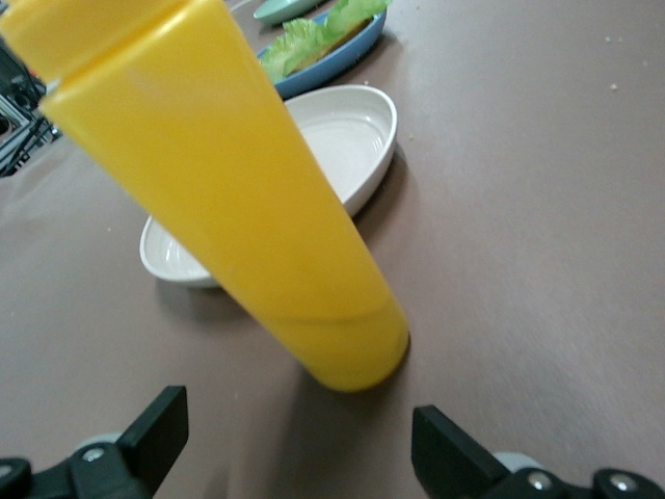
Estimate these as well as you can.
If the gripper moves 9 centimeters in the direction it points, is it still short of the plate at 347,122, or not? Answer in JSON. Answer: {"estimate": true}
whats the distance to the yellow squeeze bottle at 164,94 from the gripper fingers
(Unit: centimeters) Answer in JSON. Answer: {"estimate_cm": 12.7}
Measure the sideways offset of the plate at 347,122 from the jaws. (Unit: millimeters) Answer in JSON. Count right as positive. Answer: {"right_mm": 22}
